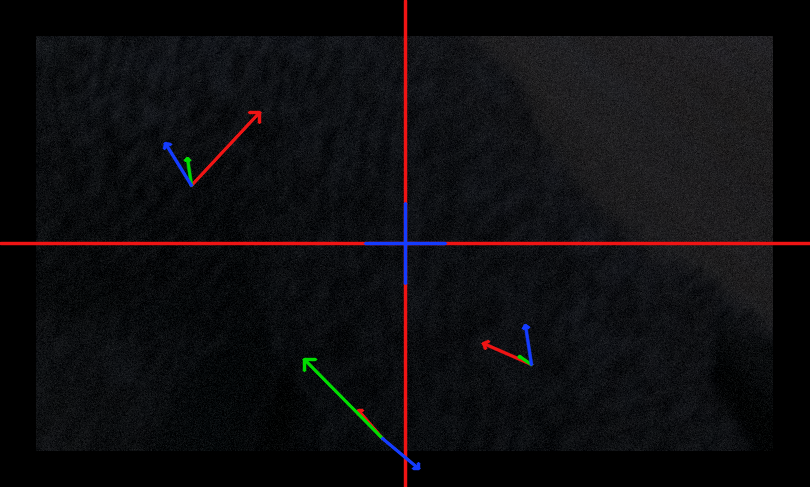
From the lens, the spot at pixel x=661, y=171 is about 13 centimetres away.
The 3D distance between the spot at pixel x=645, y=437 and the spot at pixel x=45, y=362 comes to 6 centimetres.
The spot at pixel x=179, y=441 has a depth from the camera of 7 centimetres.
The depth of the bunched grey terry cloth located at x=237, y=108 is 9 centimetres.
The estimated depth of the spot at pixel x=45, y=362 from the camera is 9 centimetres.
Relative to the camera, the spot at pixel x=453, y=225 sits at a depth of 8 centimetres.
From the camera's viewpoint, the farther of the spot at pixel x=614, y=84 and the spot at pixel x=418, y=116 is the spot at pixel x=614, y=84.
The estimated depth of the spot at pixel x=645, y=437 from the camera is 7 centimetres.
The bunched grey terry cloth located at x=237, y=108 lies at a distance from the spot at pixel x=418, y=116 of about 2 centimetres.
